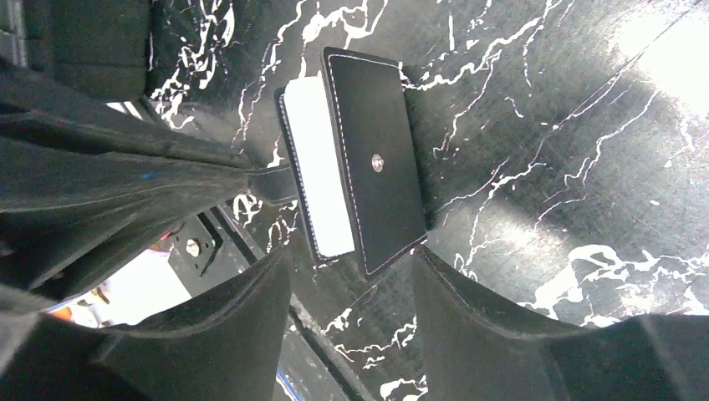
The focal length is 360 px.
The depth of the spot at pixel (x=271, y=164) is 29.8 cm.
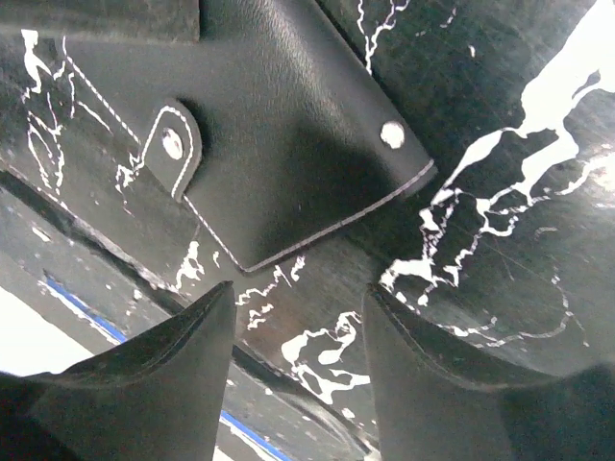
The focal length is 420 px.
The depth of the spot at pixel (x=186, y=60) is 11.9 cm.
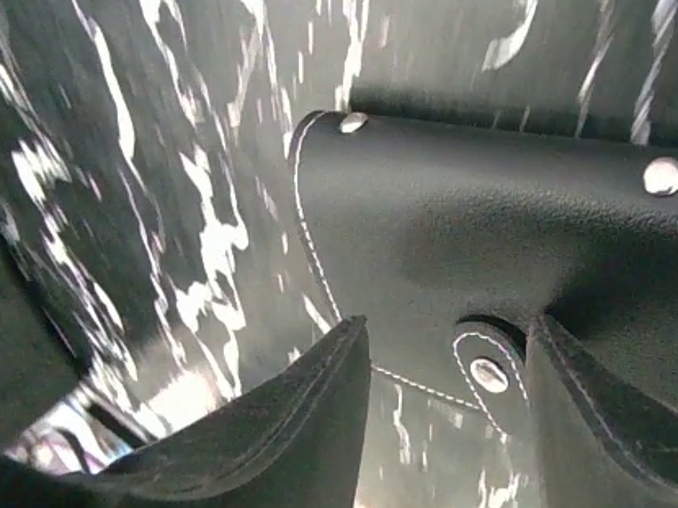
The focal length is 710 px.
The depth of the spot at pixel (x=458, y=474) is 24.5 cm.
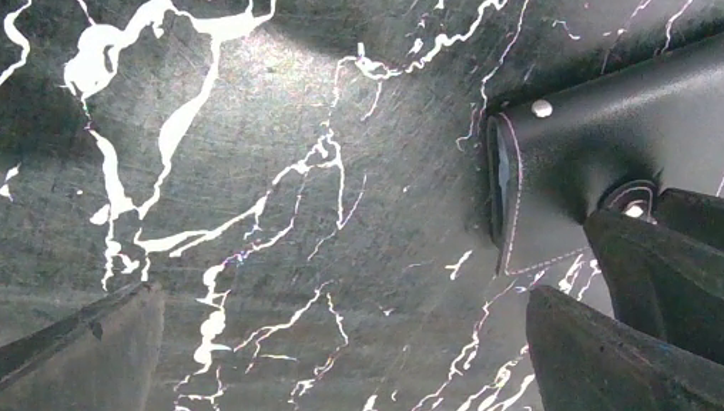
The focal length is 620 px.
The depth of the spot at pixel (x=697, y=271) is 17.4 cm.
